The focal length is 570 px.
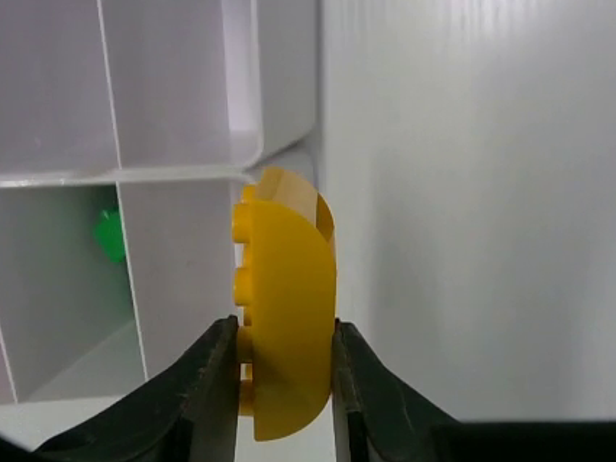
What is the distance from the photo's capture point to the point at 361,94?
26.5 cm

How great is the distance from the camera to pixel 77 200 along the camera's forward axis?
26.5 centimetres

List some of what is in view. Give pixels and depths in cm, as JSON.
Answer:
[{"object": "tray", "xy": [283, 16], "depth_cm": 22.3}, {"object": "yellow brick", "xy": [286, 297], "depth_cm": 12.9}]

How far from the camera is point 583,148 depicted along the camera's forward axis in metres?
0.240

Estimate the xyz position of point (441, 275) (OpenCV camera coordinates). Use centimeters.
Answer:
(6.5, 2.2, 27.6)

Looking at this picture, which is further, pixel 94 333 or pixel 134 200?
pixel 94 333

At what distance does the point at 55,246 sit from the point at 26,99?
0.214ft

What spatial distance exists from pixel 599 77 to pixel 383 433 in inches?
8.31

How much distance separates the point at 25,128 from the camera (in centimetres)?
23.8

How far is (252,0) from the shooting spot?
7.85 inches

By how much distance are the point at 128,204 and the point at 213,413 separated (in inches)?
5.67

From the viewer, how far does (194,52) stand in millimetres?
255

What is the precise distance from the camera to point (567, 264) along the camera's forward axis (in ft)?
0.836

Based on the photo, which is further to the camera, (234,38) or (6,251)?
(234,38)

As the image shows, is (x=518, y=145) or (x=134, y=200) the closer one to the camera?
(x=134, y=200)

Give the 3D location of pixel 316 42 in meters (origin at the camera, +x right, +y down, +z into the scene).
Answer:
(0.004, -0.086, 0.264)

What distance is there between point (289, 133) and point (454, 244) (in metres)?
0.096

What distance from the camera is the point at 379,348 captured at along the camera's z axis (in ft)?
0.980
